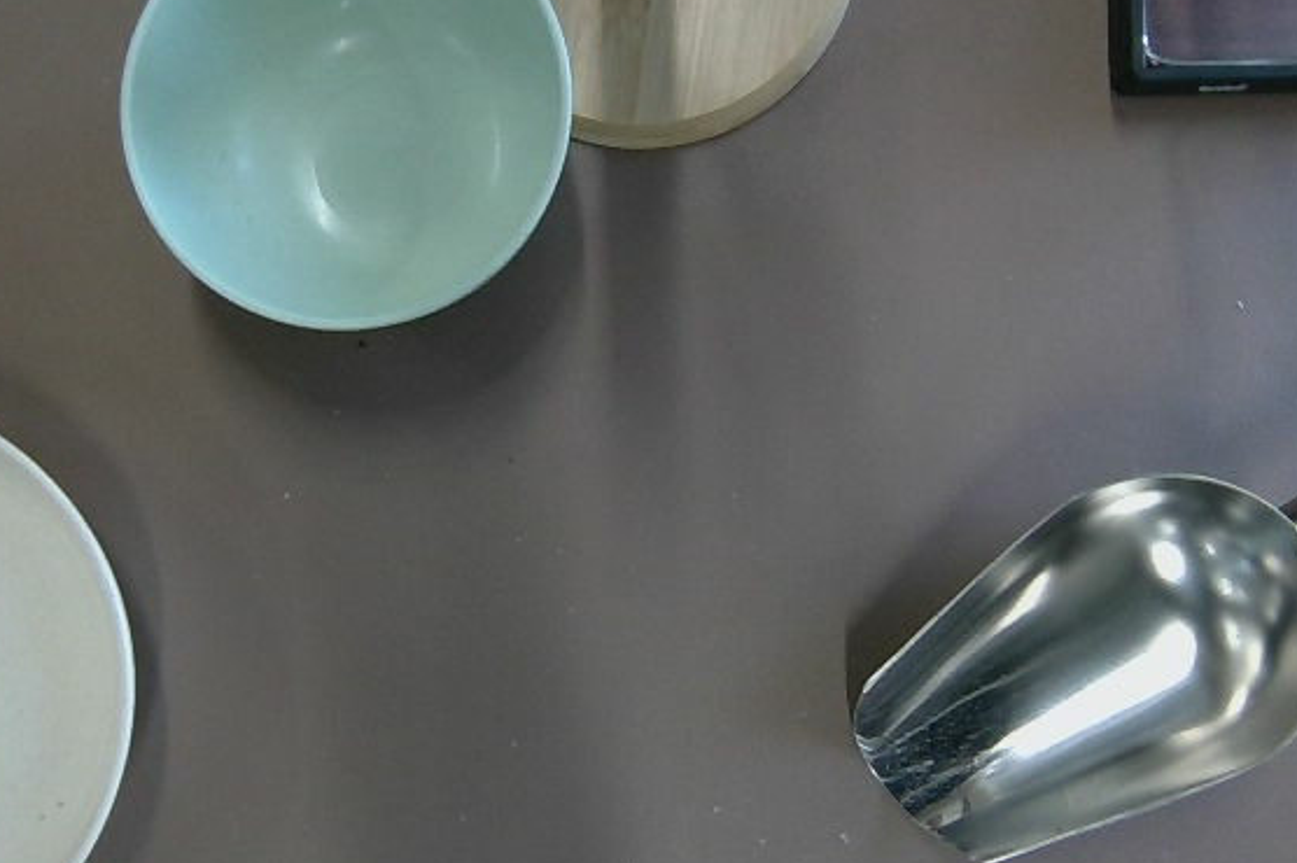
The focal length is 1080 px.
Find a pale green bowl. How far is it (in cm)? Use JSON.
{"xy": [346, 87], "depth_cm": 36.4}
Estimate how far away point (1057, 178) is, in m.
0.37
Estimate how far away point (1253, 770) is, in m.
0.36
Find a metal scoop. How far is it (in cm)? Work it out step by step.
Position in the image: (1144, 647)
Endpoints: (1086, 495), (1191, 790)
Size in the image = √((1191 − 1086)² + (790 − 495)²) = 313 px
Real size ≈ 9.8 cm
Depth = focal length × real size ÷ size in the image = 1080 × 9.8 ÷ 313 = 33.8 cm
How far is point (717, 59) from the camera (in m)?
0.36
